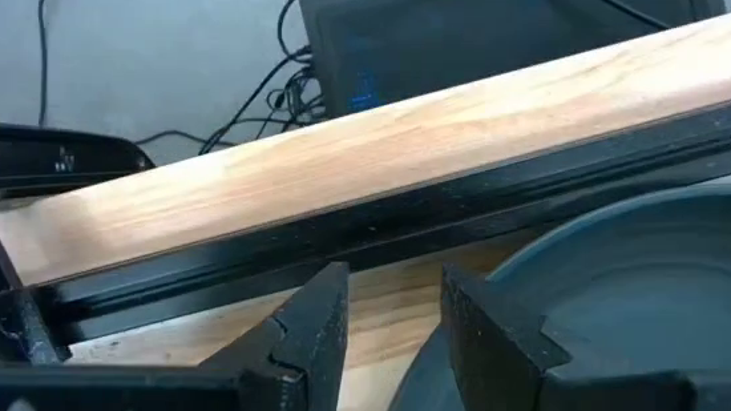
The actual distance between point (538, 218) and point (221, 301) is close to 9.9 centimeters.
The distance from the camera to point (79, 210) is 14.4 centimeters.
Seen from the camera, point (4, 230) lies at a depth of 14.4 centimeters.
Going straight from point (226, 185) to point (710, 165) covers 14.5 centimeters.
